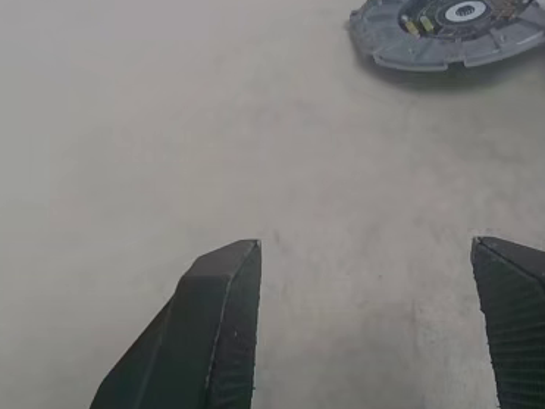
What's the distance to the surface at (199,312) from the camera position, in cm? Around 7.4 cm
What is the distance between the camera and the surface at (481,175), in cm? Around 17.0 cm
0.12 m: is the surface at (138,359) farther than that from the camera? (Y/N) N
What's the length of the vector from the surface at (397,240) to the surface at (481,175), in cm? Around 3.5 cm
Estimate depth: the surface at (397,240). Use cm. Around 15.8 cm
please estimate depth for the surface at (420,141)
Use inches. Around 7.2 in
